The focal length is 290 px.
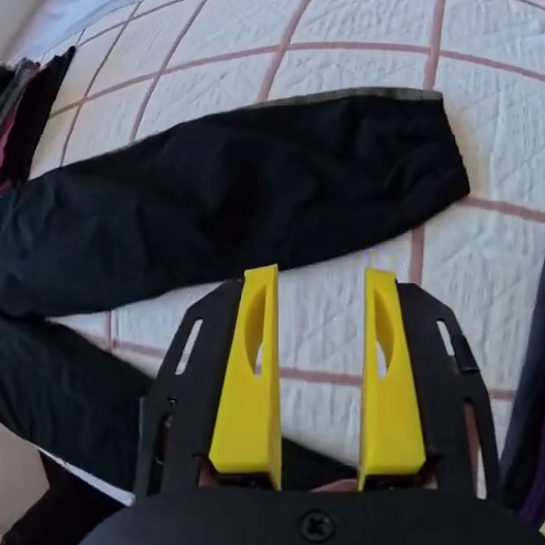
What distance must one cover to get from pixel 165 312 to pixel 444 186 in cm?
31.3

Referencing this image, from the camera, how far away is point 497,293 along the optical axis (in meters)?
0.213

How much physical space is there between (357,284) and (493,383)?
0.546ft

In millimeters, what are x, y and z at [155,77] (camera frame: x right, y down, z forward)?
(-178, -285, 361)

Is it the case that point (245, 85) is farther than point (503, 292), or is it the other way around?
point (245, 85)

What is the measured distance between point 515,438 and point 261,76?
1.560ft

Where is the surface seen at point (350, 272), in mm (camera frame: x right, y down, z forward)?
(71, -1, 259)

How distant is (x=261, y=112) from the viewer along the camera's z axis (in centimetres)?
29.4

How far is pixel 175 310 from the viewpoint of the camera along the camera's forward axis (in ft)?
1.028

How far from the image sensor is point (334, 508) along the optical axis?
41 millimetres

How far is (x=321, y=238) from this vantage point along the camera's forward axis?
0.857 feet

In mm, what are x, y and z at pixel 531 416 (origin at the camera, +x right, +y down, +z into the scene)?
(228, 123, 167)

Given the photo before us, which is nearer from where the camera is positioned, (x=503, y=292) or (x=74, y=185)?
(x=503, y=292)

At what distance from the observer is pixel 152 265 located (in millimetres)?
300

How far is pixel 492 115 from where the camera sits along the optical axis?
0.221 meters

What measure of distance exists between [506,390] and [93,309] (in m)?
0.487

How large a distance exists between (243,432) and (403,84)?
339 millimetres

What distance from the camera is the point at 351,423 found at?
0.247 meters

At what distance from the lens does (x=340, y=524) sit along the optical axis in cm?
3.8

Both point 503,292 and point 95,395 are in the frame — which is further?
point 95,395

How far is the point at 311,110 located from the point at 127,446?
0.459 metres
